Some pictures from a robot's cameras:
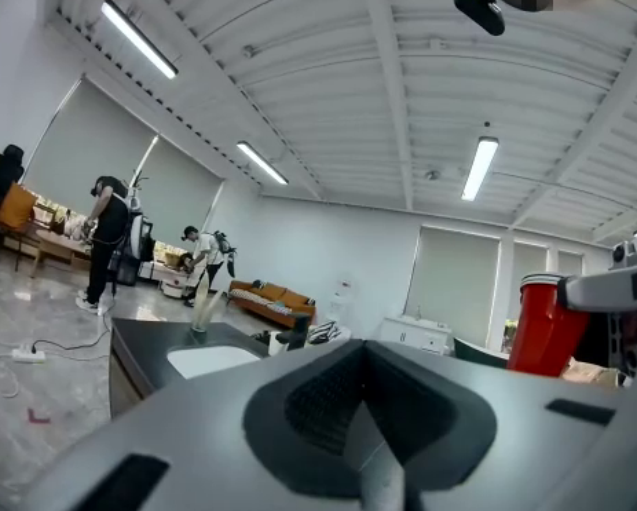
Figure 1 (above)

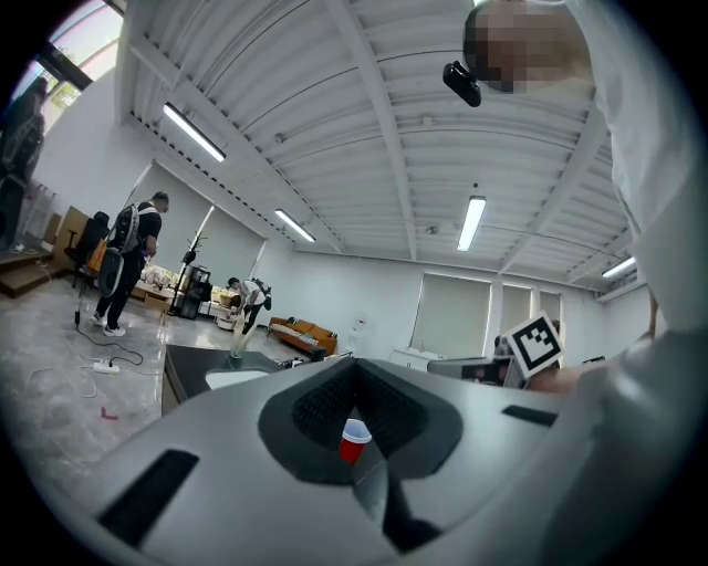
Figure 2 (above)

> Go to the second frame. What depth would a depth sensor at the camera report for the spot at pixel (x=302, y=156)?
1.9 m
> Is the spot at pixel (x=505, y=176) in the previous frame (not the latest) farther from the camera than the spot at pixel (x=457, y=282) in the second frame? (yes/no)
No
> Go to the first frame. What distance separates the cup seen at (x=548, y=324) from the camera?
0.1 m
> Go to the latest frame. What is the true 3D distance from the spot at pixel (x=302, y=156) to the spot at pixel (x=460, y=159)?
2.0 m
